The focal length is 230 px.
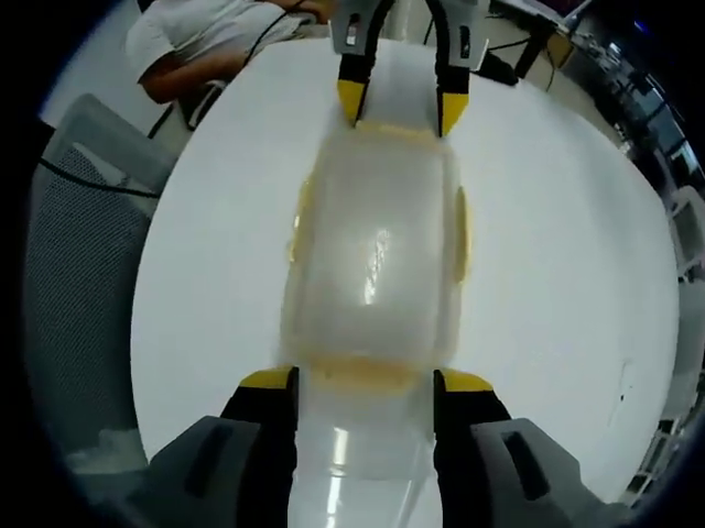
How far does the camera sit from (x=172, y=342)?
134 mm

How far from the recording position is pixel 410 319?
0.463 feet

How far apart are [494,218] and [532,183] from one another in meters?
0.075

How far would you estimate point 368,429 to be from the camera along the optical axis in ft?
0.412

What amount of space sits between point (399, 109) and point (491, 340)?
0.213m

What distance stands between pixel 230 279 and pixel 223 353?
5.3cm

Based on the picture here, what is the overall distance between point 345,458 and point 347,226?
0.162 meters

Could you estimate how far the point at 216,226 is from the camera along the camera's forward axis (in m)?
0.155

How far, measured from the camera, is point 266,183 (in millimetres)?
163

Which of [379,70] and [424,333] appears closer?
[424,333]

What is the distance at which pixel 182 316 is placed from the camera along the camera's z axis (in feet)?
0.457

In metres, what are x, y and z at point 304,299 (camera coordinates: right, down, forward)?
(-0.036, 0.020, 0.143)

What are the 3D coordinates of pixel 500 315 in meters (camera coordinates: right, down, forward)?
(0.098, 0.034, 0.142)

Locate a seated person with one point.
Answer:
(215, 44)

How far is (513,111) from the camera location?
0.636 feet

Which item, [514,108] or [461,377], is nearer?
[461,377]

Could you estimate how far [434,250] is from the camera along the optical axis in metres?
0.151

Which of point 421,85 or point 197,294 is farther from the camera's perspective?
point 421,85
